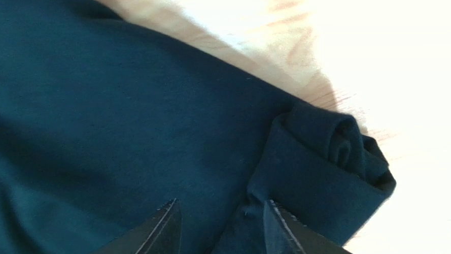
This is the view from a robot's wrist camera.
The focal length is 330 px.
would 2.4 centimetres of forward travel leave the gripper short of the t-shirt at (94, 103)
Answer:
yes
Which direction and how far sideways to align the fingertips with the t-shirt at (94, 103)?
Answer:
left by 6.7 centimetres
